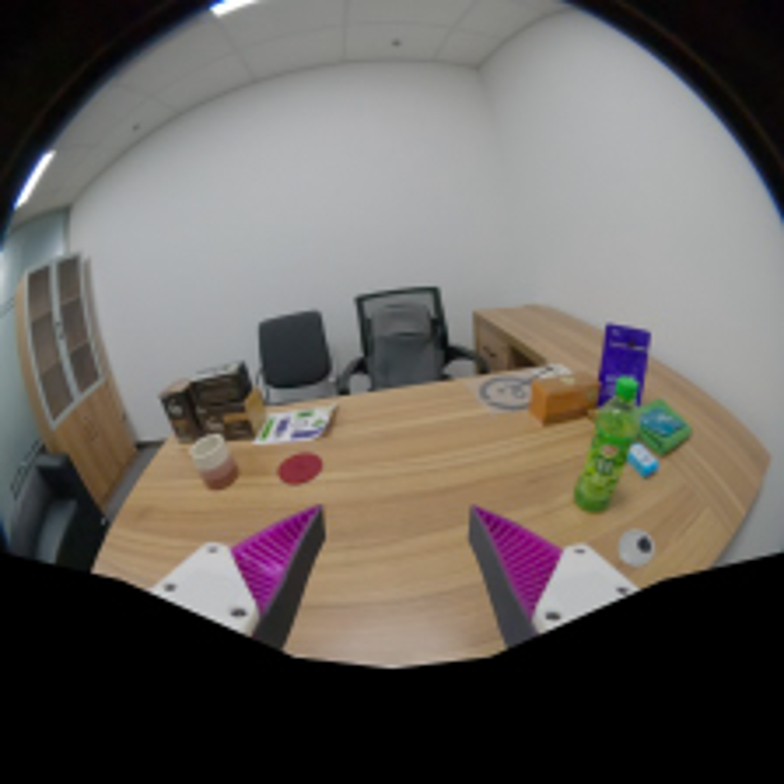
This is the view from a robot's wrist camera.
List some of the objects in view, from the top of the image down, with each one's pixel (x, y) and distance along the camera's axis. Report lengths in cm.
black office chair: [404, 334], 131.0 cm
wooden cabinet: [495, 348], 127.3 cm
purple box: [624, 355], 51.6 cm
black office chair: [295, 358], 152.7 cm
black brown box: [229, 383], 59.0 cm
black brown box: [176, 400], 59.7 cm
black brown box: [236, 421], 62.2 cm
green plastic bottle: [617, 425], 29.3 cm
white paper booklet: [295, 425], 68.6 cm
white cup: [211, 456], 47.4 cm
dark red round coaster: [302, 467], 54.1 cm

